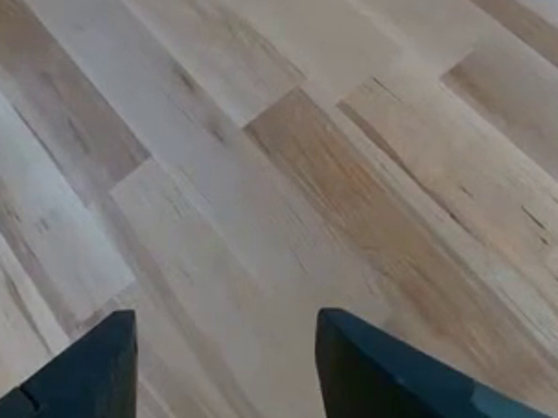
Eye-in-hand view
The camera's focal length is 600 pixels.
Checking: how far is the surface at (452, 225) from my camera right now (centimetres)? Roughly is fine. About 29 centimetres.
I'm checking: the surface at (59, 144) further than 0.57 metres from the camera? No.
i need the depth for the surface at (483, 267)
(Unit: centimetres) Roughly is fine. About 28 centimetres.
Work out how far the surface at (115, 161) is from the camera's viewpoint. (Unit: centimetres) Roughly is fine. About 31 centimetres.
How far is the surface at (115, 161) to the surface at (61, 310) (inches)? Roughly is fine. About 3 inches.
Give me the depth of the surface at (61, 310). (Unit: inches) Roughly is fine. About 11 inches.
